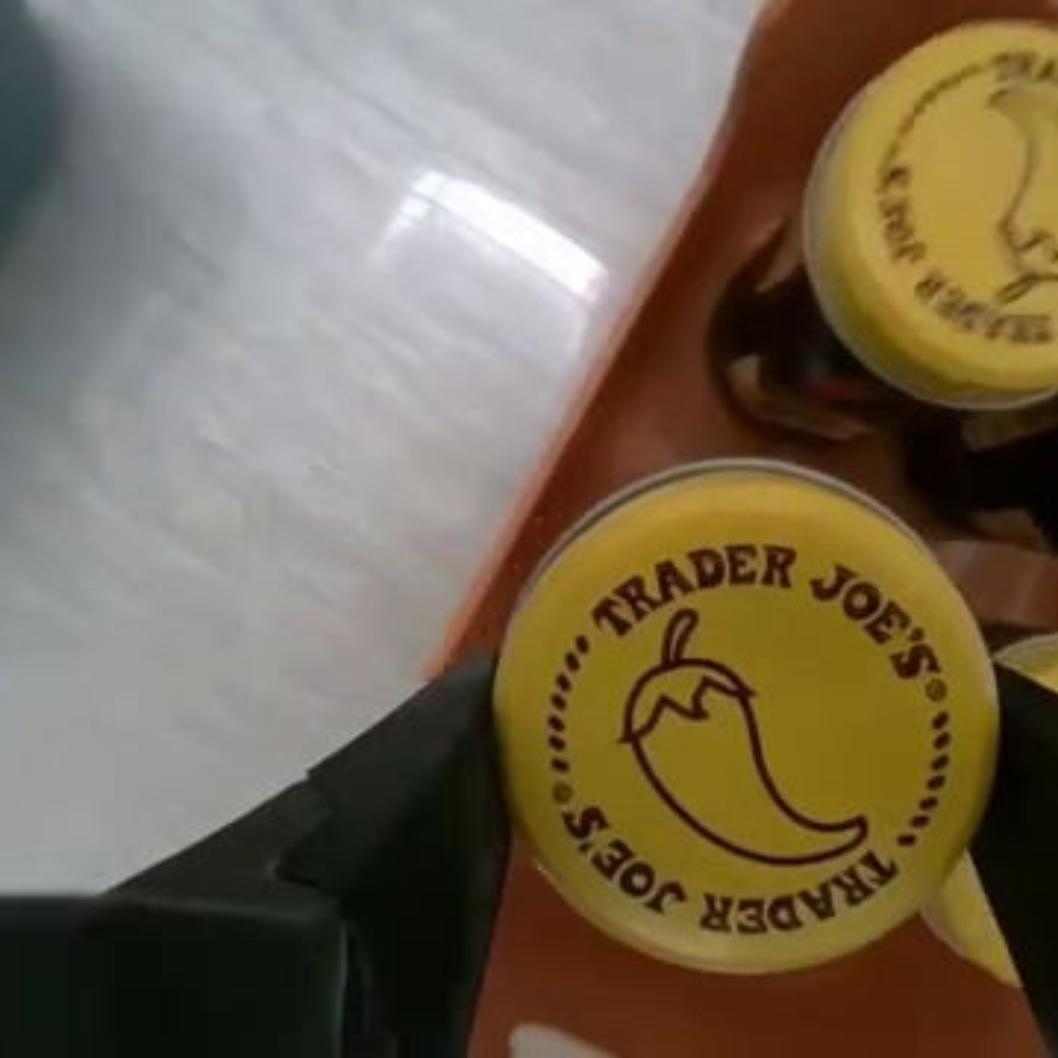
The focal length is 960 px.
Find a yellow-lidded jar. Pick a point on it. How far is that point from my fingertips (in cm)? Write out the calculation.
Where the fingertips would meet: at (738, 698), depth ≈ 10.9 cm
Yellow-lidded jar: at (745, 718), depth ≈ 8.5 cm
Forward = object depth - fingertip depth = 8.5 - 10.9 = -2.4 cm
Right of the fingertips ≈ -0.2 cm
Down from the fingertips ≈ -0.2 cm
Straight-line distance = sqrt(forward^2 + right^2 + down^2) = sqrt((-2.4)^2 + (-0.2)^2 + (-0.2)^2) = 2.4 cm
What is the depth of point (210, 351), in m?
0.221
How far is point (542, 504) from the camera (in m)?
0.184
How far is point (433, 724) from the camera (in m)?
0.086
